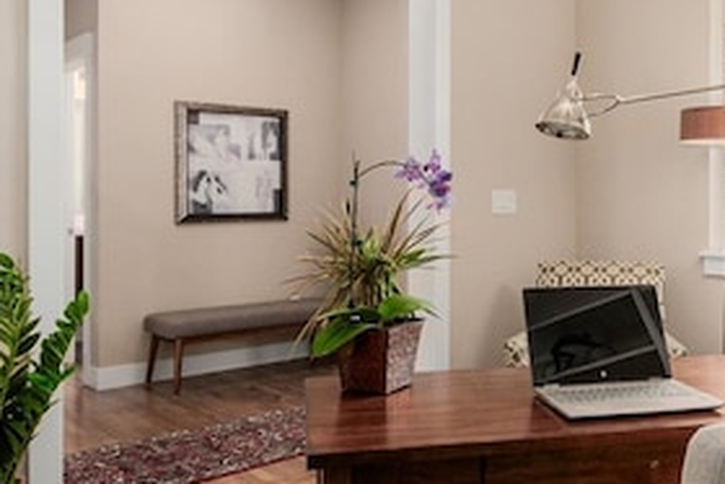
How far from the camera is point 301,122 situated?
19.0 feet

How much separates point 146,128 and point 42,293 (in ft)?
8.86

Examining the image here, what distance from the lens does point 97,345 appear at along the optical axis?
5.08 metres

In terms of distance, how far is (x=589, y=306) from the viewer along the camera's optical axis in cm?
159

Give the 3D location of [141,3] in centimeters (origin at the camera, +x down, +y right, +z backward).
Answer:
(-151, -135, -509)

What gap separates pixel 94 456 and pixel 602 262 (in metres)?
2.54

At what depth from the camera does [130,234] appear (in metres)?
5.12

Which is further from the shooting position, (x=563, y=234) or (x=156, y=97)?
(x=156, y=97)

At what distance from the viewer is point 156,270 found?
17.1 ft

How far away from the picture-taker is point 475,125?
367 cm

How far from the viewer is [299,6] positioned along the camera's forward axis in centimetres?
572

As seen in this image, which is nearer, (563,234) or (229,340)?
(563,234)

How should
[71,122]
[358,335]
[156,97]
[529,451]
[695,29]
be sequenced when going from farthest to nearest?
[71,122]
[156,97]
[695,29]
[358,335]
[529,451]

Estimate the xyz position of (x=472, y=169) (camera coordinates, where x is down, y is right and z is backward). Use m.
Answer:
(-0.35, 0.55, -3.66)

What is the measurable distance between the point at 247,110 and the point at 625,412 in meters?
4.46

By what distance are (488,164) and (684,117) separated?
100cm

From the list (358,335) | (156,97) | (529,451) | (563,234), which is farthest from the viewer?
(156,97)

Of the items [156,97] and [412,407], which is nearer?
[412,407]

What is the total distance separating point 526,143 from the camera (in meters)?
3.87

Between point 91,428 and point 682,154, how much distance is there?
129 inches

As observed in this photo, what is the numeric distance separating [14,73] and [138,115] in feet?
8.46

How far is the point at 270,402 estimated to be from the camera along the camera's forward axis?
4.63 metres

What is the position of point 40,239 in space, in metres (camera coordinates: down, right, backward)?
(-0.01, -0.99, -2.62)
